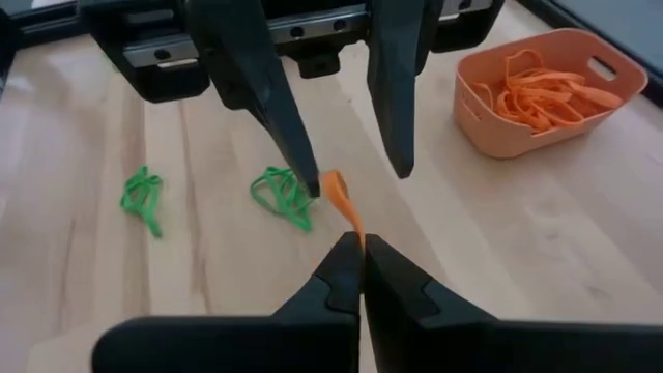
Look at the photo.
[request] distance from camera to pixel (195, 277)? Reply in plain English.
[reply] Roughly 11.1 inches.
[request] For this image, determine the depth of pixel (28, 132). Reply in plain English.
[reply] Somewhere near 15.7 inches.
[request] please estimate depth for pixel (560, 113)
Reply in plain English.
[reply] Roughly 12.4 inches from the viewpoint.
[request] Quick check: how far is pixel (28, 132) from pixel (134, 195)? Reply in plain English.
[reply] Just about 7.8 inches.
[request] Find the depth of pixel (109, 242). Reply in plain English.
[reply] Looks like 12.1 inches.
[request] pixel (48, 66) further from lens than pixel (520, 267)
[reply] yes
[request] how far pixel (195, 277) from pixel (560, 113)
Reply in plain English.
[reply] It comes to 14.3 inches.
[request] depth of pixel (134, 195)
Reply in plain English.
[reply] Depth: 12.9 inches.
